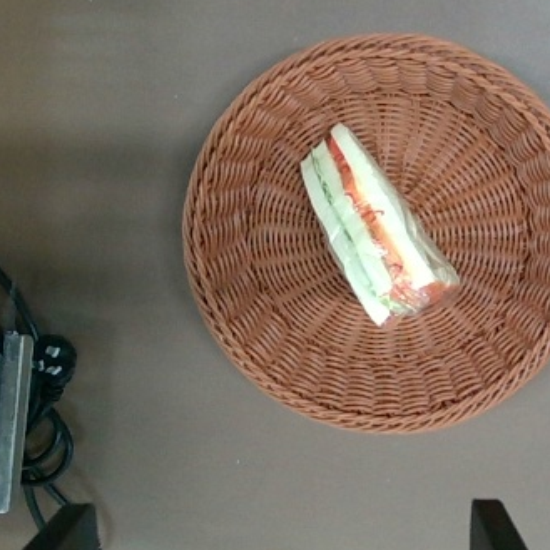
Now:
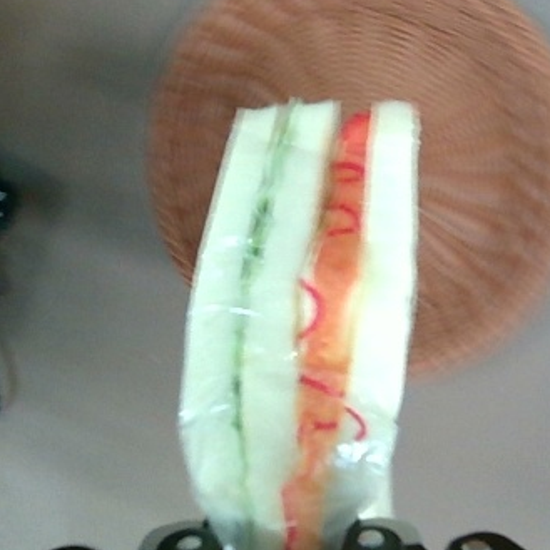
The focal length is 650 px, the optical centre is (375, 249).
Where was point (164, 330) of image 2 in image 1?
[240, 431]
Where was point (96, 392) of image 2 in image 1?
[189, 509]
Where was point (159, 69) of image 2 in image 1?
[176, 196]
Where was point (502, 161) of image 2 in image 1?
[507, 192]
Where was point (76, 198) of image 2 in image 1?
[127, 333]
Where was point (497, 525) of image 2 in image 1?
out of view
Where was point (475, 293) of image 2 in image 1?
[519, 316]
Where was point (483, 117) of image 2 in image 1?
[480, 158]
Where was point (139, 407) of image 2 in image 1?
[234, 511]
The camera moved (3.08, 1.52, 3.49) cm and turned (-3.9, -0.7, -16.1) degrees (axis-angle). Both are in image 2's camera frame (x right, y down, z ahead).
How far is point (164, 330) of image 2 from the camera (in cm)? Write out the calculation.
In image 1: (240, 431)
Lens distortion: small
With the camera's turn undone = (240, 431) rotated by (3.9, 0.7, 16.1) degrees = (212, 342)
Shift in x = 212 − 164 = 48 px
Pixels from centre = 212 − 375 = -163 px
Depth = (focal length × move right − pixels from centre × move ahead) / shift = (650 × 3.08 − (-163) × 3.49) / 48 = (2002 − (-568.87)) / 48 = 2570.87 / 48 = 53.6 cm
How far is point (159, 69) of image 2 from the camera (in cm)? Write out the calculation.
In image 1: (176, 196)
Lens distortion: small
With the camera's turn undone = (176, 196) rotated by (3.9, 0.7, 16.1) degrees = (211, 99)
Shift in x = 211 − 159 = 52 px
Pixels from centre = 211 − 375 = -164 px
Depth = (focal length × move right − pixels from centre × move ahead) / shift = (650 × 3.08 − (-164) × 3.49) / 52 = (2002 − (-572.36)) / 52 = 2574.36 / 52 = 49.5 cm
